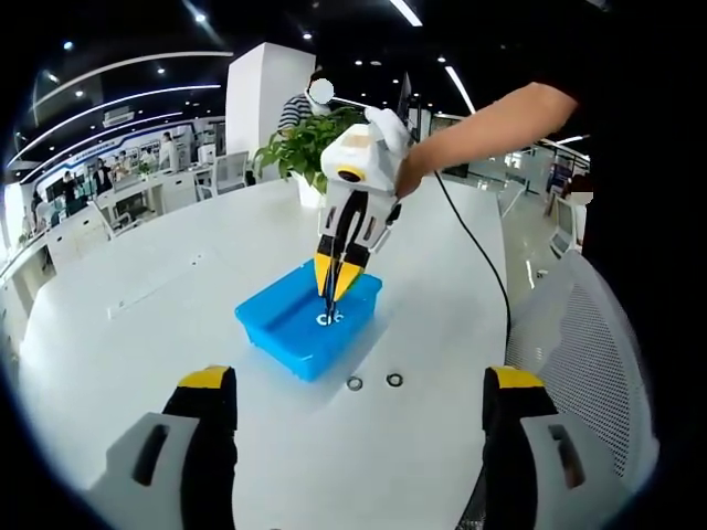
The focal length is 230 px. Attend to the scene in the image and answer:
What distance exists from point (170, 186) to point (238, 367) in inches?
99.64

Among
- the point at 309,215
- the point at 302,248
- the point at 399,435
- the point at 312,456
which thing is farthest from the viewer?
the point at 309,215

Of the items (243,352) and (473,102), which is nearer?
(243,352)

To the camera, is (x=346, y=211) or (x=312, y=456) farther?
(x=346, y=211)

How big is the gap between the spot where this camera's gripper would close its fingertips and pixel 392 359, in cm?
17.1

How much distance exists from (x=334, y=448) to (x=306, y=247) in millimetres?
414

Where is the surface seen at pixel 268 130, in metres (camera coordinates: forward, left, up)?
(2.629, 1.210, 1.846)

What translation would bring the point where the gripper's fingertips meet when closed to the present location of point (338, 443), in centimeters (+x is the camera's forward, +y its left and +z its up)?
(6.0, 2.2, -11.1)

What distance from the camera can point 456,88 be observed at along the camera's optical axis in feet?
11.354

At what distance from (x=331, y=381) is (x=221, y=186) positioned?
257.0 centimetres

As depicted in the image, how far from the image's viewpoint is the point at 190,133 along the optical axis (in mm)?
3765

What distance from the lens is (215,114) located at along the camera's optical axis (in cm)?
368.2

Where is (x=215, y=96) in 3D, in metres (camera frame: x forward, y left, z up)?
(3.358, 3.097, 3.708)

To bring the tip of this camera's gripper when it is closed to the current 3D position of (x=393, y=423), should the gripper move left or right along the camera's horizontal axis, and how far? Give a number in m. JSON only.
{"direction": "right", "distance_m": 0.033}

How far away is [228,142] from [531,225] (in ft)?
17.099

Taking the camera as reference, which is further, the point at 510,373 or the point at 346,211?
the point at 346,211

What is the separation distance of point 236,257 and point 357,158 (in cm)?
38.6

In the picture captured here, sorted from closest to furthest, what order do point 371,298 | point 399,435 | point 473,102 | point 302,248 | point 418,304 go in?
1. point 399,435
2. point 371,298
3. point 418,304
4. point 302,248
5. point 473,102

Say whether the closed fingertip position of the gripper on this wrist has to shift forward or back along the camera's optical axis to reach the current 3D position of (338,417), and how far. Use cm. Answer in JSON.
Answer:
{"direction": "forward", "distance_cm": 8.5}

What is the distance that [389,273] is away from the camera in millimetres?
444

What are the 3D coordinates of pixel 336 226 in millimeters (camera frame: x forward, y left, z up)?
(257, 24, 44)

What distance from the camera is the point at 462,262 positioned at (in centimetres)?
49.8

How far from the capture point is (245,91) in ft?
7.564

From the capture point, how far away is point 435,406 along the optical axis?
21.2 cm

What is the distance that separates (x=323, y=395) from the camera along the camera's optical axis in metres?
0.223

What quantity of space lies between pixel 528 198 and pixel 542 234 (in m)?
2.029

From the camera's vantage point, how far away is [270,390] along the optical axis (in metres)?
0.219
